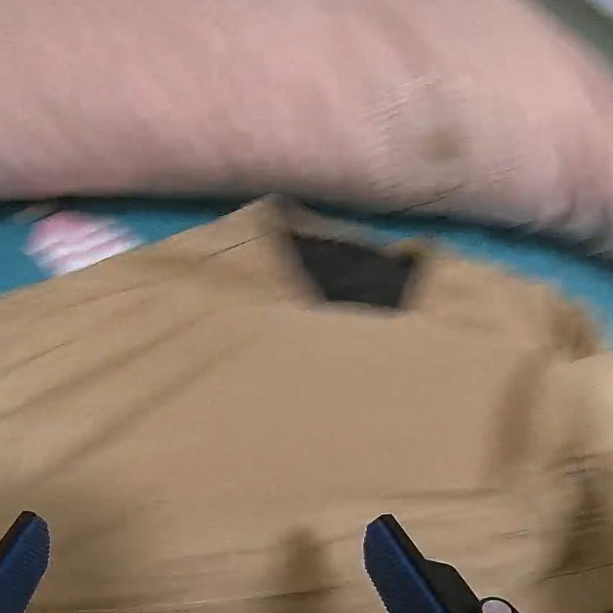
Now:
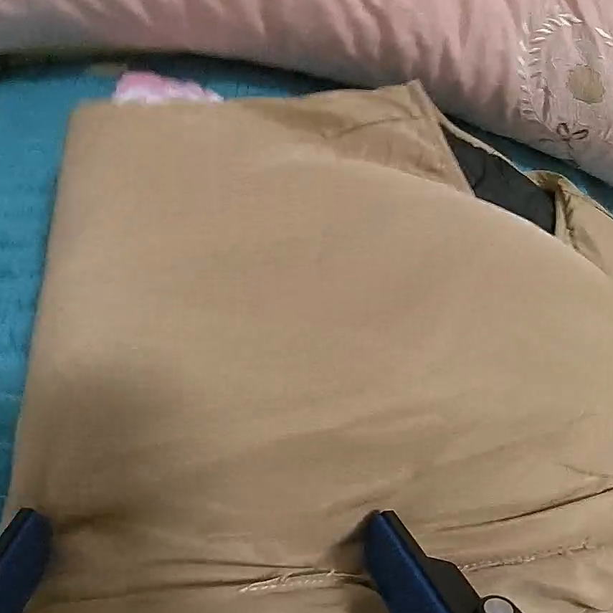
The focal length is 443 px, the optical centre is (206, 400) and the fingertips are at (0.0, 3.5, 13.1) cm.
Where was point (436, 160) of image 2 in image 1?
[278, 276]
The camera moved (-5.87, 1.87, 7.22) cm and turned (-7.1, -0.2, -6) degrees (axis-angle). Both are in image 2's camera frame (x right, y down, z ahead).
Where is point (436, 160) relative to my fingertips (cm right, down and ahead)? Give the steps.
Same point in image 1: (278, 276)
Lens distortion: too large to triangulate
Estimated depth ≈ 17.6 cm
Right of the camera ≈ 11.6 cm
Down from the camera ≈ -12.1 cm
From the fingertips = (right, down, depth) - fingertips = (11.6, -12.1, 17.6) - (0.0, 3.5, 13.1) = (11.6, -15.6, 4.5) cm
Would closing now pinch that exact spot? no
